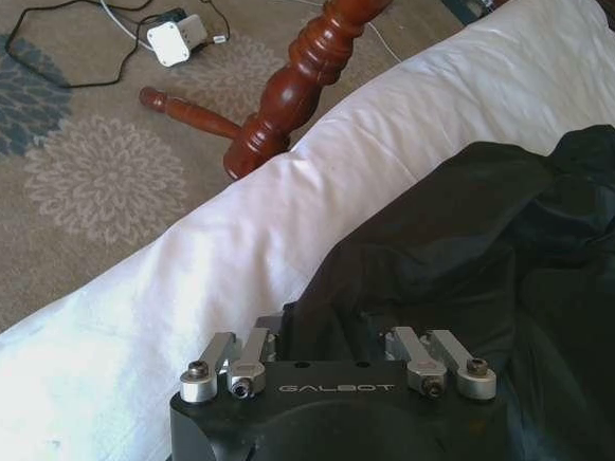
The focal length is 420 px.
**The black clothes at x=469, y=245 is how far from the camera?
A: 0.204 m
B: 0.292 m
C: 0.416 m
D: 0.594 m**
B: 0.292 m

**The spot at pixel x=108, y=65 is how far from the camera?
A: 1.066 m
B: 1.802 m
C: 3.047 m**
A: 1.066 m

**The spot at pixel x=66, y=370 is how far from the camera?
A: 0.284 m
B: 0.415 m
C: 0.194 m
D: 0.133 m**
C: 0.194 m

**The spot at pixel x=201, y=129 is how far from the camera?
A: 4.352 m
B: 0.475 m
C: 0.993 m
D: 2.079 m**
C: 0.993 m

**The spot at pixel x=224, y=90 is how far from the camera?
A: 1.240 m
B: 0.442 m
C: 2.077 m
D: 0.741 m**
A: 1.240 m

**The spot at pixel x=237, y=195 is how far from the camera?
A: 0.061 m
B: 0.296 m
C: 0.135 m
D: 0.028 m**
B: 0.296 m

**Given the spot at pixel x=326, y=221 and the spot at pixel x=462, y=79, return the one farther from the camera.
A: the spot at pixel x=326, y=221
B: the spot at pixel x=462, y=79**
B: the spot at pixel x=462, y=79

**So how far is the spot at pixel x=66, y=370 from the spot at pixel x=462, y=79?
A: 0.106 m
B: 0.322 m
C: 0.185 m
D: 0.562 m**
D: 0.562 m

